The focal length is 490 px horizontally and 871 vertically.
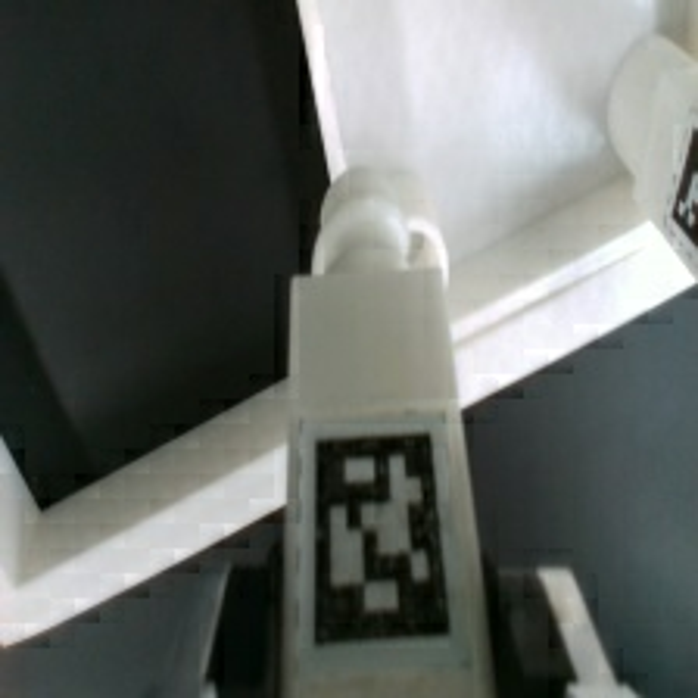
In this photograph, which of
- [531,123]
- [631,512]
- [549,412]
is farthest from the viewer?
[631,512]

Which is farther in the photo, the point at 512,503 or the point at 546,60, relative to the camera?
the point at 512,503

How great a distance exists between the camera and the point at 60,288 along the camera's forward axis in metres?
0.226

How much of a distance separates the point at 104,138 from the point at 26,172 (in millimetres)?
35

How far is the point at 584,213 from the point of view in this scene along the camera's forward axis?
22.9 cm

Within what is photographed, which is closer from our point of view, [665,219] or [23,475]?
[665,219]

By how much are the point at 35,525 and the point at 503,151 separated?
0.852 feet

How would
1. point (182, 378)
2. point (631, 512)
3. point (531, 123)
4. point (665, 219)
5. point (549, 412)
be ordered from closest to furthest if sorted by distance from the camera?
point (665, 219) < point (531, 123) < point (182, 378) < point (549, 412) < point (631, 512)

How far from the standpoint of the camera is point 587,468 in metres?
0.300

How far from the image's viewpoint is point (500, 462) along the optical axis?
0.951ft

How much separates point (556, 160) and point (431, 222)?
0.069 m

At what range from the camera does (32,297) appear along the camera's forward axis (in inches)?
8.91

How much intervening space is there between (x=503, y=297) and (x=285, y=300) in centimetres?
10.3

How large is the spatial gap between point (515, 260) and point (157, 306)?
0.169 meters

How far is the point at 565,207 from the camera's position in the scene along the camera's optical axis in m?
0.236

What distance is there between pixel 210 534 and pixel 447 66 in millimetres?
166

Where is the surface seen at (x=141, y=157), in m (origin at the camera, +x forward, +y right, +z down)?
(0.212, -0.091, -0.045)

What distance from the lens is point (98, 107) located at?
20.3 centimetres

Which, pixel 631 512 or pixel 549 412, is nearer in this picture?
pixel 549 412

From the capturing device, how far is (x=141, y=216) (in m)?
0.220

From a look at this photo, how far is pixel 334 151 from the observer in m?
0.192

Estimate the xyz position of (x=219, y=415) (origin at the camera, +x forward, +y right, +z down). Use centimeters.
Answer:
(25.8, -7.0, 2.1)

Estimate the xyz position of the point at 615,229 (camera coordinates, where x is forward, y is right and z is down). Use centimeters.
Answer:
(21.9, 11.6, -2.8)
